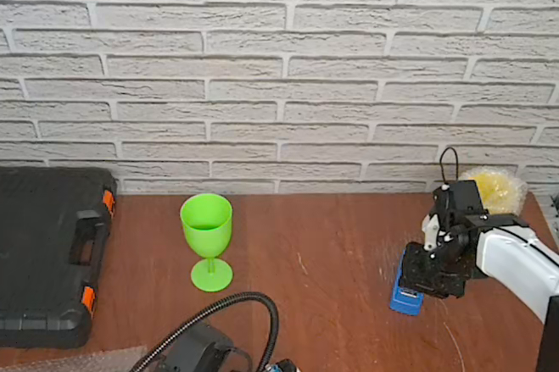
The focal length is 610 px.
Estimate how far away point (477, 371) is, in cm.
99.2
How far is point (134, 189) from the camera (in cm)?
125.4
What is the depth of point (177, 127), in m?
1.148
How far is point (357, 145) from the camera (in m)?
1.175
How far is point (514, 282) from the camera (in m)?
0.697
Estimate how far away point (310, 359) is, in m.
1.006
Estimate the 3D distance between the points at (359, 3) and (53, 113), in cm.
56.7
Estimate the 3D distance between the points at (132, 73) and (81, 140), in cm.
18.7
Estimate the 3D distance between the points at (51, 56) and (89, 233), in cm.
30.8
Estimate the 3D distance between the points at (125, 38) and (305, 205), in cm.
46.0
